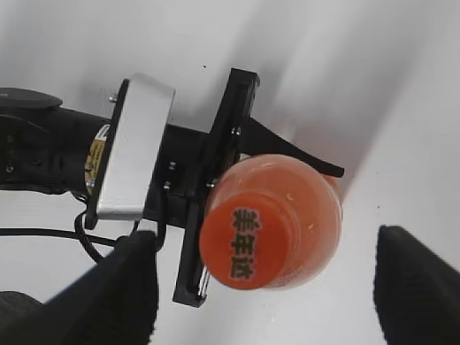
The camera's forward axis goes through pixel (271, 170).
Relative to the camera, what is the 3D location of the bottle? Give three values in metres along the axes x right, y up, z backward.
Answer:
0.000, -0.019, -0.131
